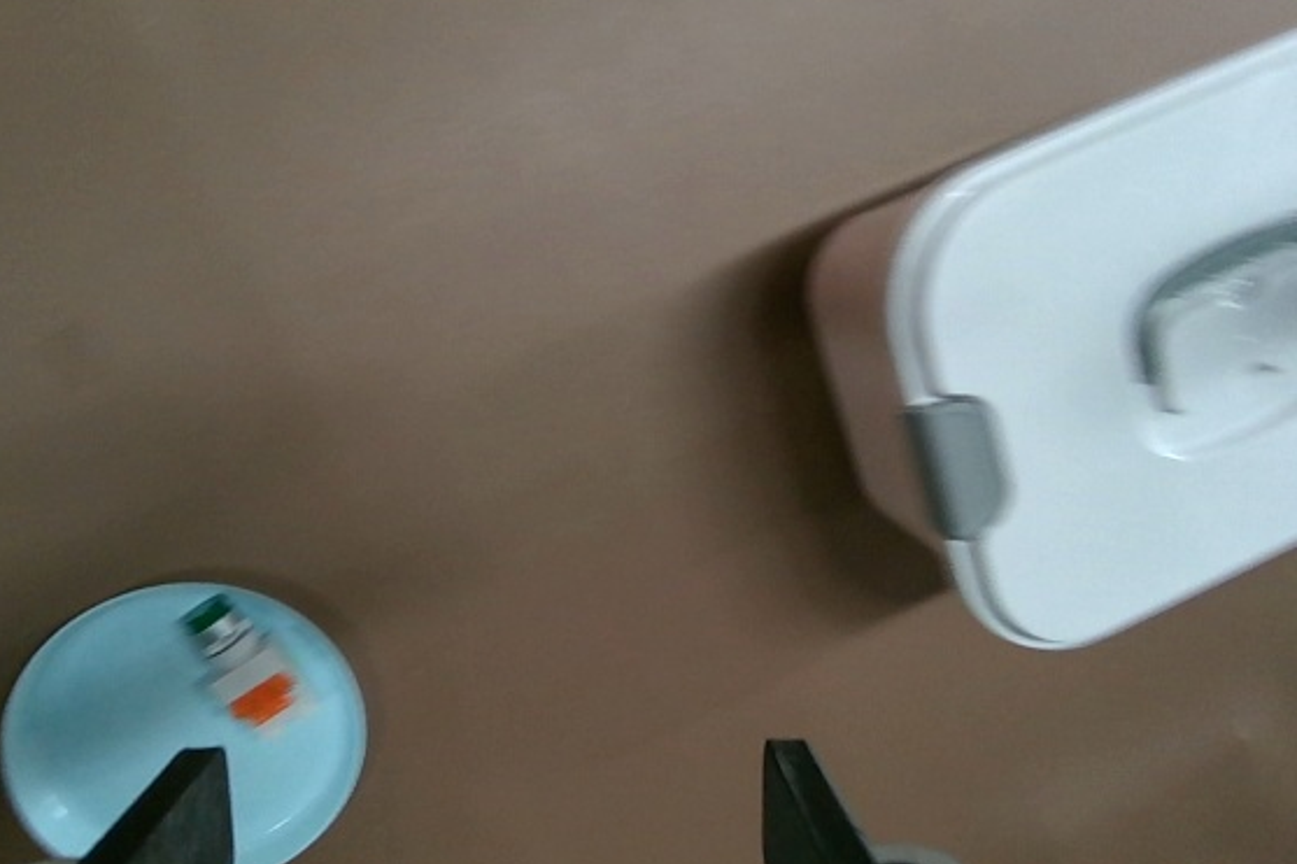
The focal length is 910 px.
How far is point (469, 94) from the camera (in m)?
0.471
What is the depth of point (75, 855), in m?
0.489
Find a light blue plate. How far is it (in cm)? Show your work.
Pixel: (110, 702)
Endpoints: (10, 699), (362, 757)
Size in pixels = √((362 − 10)² + (757 − 699)²) = 357 px
Real size ≈ 18.6 cm
Depth = focal length × real size ÷ size in pixels = 910 × 18.6 ÷ 357 = 47.4 cm
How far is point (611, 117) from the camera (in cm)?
48.8
